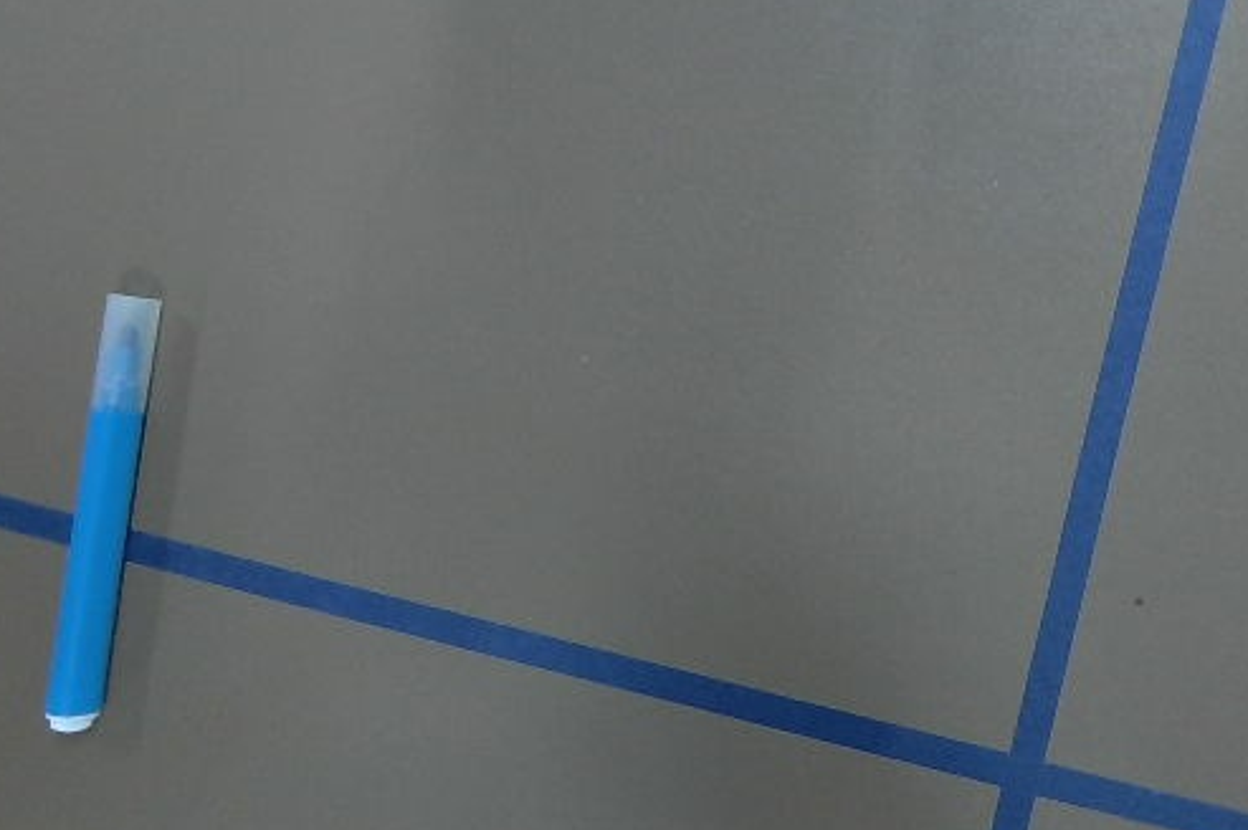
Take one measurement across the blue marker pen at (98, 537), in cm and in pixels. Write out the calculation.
True span ≈ 13.2 cm
Edges: (70, 733), (134, 297)
Apparent span = √((134 − 70)² + (733 − 297)²) = 441 px
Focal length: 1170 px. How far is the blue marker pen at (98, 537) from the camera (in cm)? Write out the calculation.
Depth = focal length × true span / apparent span = 1170 × 13.2 / 441 = 35.0 cm
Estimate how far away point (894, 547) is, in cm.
34.6
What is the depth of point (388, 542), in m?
0.356
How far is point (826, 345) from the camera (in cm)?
34.9
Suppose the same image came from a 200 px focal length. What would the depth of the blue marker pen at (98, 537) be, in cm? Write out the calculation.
Depth = focal length × true span / apparent span = 200 × 13.2 / 441 = 6.0 cm
